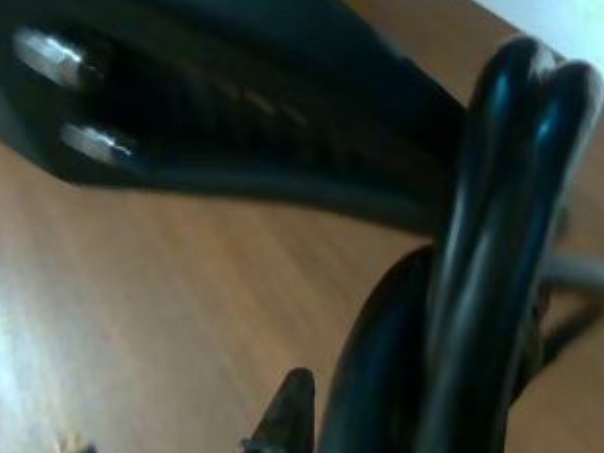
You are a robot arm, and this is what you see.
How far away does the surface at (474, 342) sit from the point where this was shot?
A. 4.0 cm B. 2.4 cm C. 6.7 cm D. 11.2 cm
C
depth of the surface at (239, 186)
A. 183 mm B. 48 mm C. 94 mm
C
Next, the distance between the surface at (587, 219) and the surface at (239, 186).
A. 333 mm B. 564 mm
B
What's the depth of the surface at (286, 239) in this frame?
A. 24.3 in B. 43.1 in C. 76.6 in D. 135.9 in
A
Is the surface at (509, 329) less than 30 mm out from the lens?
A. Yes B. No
B
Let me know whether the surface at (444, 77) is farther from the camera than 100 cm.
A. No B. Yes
A
